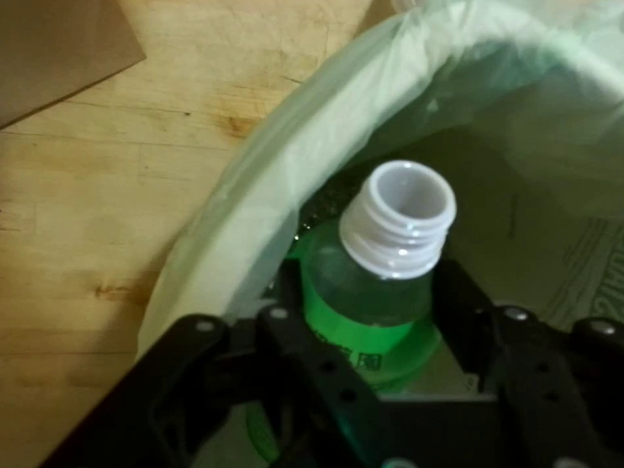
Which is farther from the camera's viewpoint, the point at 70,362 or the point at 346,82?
the point at 70,362

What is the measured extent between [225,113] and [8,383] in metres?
0.255

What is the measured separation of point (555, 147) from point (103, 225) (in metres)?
0.281

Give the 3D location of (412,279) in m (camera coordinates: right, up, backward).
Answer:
(0.029, -0.013, -0.144)

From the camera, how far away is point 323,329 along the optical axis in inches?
5.95

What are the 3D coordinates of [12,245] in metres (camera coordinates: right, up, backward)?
(-0.209, -0.008, -0.323)

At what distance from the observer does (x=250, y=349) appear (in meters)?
0.117

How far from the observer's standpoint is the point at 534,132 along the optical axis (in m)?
0.193

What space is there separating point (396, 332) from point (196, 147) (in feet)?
0.769

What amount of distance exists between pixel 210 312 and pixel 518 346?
3.14 inches

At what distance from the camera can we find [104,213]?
1.091ft

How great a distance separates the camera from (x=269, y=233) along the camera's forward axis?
140 millimetres

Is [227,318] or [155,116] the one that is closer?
[227,318]

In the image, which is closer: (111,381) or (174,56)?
(174,56)

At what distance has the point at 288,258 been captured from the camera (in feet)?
0.522

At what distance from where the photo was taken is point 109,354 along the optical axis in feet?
1.164

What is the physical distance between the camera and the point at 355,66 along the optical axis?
0.155m

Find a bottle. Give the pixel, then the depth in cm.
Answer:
[372, 312], 14.5 cm
